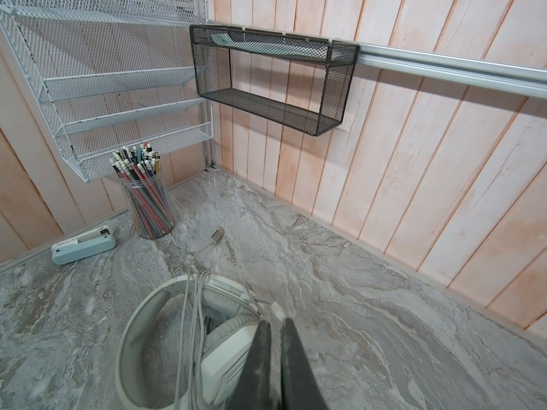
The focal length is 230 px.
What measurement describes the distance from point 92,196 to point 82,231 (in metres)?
0.088

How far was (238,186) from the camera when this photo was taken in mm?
724

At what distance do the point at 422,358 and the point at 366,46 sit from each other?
0.504 meters

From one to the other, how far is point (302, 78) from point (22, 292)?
0.683 metres

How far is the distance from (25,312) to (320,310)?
513 millimetres

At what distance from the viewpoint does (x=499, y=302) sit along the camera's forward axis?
46.7 centimetres

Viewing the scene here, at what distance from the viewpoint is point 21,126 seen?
1.485 ft

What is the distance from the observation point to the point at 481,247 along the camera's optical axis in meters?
0.448

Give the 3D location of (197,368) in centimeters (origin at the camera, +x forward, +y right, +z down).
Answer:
(27.3, -9.0, 18.0)

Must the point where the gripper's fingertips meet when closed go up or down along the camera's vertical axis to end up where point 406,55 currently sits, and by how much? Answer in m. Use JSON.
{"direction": "up", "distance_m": 0.277}

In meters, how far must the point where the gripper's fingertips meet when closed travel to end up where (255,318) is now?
0.264

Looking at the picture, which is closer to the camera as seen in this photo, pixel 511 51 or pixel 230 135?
pixel 511 51

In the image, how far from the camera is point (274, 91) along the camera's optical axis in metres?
0.588

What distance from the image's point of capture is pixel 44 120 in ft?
1.554

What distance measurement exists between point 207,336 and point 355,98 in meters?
0.485

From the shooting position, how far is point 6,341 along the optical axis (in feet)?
1.183

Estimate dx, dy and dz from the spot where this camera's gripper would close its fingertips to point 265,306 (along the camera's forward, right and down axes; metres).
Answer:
(0.337, -0.015, 0.128)

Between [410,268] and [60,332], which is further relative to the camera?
[410,268]

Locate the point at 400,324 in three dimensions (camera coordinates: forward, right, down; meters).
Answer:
(0.426, 0.235, 0.206)

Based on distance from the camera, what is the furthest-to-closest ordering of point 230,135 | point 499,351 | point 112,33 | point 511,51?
point 230,135 → point 112,33 → point 499,351 → point 511,51

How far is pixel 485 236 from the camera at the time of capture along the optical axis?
1.431 feet

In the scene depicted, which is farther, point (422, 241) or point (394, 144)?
point (422, 241)

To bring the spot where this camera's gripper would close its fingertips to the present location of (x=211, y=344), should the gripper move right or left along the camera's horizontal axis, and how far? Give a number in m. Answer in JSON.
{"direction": "left", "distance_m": 0.076}

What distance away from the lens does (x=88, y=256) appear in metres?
0.484

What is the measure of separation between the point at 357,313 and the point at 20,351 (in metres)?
0.546

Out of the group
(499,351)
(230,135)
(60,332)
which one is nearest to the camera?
(60,332)

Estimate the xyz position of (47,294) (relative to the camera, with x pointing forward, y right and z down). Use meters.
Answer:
(0.420, -0.411, 0.152)
